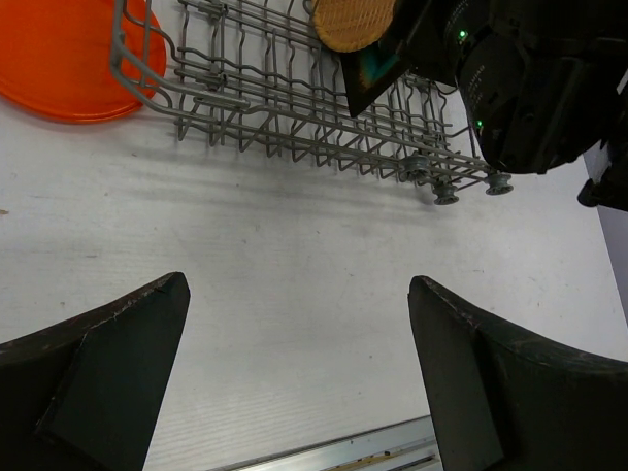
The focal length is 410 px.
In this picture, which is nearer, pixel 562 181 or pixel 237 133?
pixel 237 133

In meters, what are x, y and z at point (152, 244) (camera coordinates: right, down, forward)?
(-0.137, 0.008, 0.340)

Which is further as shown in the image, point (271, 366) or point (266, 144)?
point (266, 144)

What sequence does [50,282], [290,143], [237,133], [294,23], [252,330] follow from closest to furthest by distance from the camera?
1. [50,282]
2. [252,330]
3. [237,133]
4. [290,143]
5. [294,23]

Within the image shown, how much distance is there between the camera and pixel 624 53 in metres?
0.15

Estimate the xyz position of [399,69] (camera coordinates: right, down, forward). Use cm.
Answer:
(8.4, -16.3, 39.7)

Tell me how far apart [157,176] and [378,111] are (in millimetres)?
283

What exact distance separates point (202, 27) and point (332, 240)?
10.04 inches

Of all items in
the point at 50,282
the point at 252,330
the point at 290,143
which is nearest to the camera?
the point at 50,282

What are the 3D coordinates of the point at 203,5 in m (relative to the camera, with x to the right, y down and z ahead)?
(-0.112, -0.233, 0.407)

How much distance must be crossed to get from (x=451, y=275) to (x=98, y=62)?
17.17 inches

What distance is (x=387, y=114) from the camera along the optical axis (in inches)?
20.03

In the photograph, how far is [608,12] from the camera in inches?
5.55

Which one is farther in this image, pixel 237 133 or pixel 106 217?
pixel 237 133

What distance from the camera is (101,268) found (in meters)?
0.32

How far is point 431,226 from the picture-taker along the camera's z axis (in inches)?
19.90

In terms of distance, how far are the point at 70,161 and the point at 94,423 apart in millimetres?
297

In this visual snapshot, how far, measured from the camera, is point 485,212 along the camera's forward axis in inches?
22.12

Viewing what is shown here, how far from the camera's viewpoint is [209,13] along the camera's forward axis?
41.4cm

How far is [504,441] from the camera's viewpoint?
75 millimetres

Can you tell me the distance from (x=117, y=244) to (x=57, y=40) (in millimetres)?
176

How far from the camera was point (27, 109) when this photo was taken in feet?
1.04

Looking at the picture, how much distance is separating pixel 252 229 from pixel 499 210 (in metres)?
0.38
